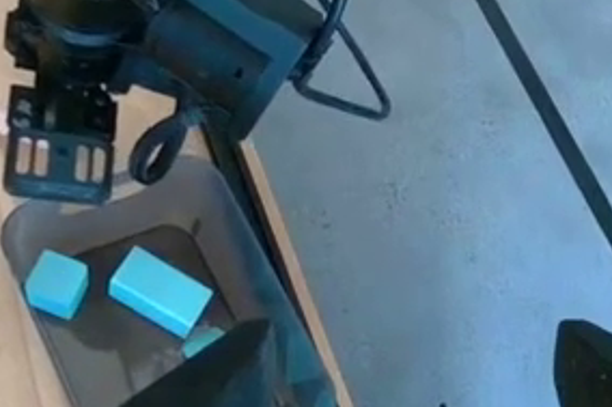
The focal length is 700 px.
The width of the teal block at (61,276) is 35 mm.
